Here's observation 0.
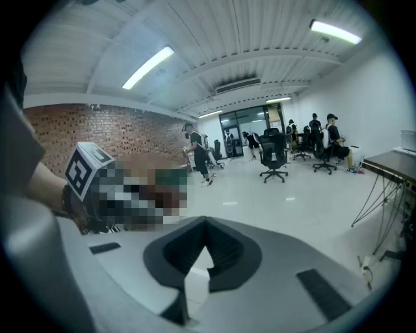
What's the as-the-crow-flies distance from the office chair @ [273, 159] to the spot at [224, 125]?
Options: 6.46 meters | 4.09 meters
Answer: 4.09 meters
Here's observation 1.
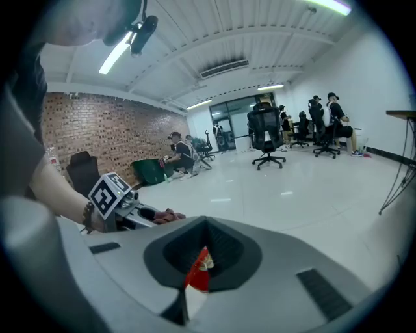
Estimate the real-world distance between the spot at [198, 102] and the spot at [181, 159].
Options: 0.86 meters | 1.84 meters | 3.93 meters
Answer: 3.93 meters
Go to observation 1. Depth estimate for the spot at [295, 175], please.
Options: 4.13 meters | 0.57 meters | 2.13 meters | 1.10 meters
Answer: 1.10 meters
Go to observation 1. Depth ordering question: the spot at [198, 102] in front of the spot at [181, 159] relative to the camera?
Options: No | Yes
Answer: No
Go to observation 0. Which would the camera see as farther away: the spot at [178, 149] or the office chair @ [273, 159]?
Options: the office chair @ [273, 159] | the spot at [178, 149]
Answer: the spot at [178, 149]
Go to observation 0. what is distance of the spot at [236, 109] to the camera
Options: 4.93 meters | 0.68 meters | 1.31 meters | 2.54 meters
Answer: 4.93 meters
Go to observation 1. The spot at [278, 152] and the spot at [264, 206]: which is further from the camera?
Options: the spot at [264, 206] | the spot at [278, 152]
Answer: the spot at [278, 152]
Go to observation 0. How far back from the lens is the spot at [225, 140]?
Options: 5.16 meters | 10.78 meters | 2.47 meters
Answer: 5.16 meters
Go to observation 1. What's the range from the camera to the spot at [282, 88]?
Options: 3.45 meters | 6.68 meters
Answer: 3.45 meters
